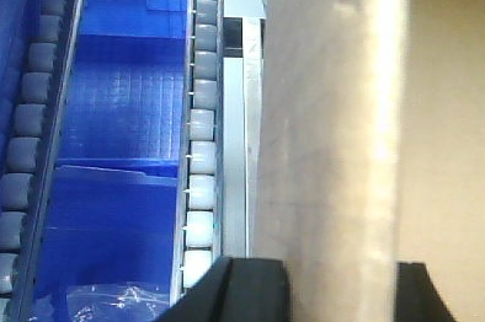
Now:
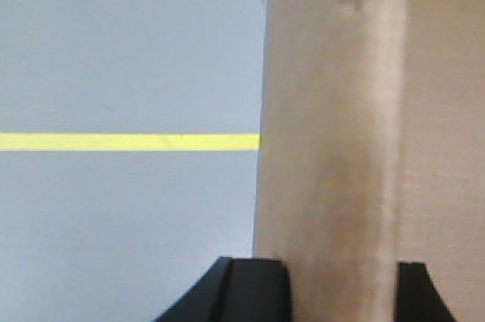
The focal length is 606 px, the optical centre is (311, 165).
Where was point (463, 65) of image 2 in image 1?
[467, 64]
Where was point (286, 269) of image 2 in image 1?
on the gripper
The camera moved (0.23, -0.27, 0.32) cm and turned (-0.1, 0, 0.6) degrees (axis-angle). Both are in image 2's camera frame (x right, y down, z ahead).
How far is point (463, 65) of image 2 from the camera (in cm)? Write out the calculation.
Same point in image 1: (467, 64)
Lens distortion: small
Corrected for the turn = (467, 64) rotated by (0.1, 0, -0.6) degrees = (466, 61)
Shift in y = 61 − 65 = -4 px, too small to triangulate
Depth ≈ 33.9 cm
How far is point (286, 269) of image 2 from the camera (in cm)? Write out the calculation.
Same point in image 1: it moves with the camera, so can't triangulate
Depth ≈ 10.6 cm
